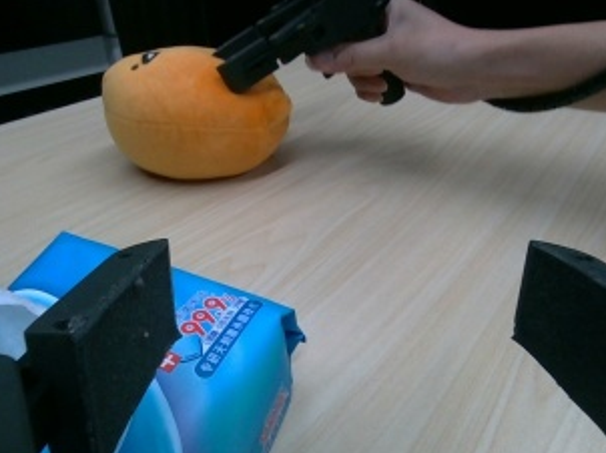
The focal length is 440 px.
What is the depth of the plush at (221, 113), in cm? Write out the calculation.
Physical span ≈ 14.2 cm
Edges: (105, 113), (289, 113)
Span in pixels = 289 - 105 = 184 px
Distance = focal length · physical span / span in pixels = 440 · 14.2 / 184 = 34.0 cm
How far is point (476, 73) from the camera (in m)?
0.311
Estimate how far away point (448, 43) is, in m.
0.309
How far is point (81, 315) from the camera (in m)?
0.065
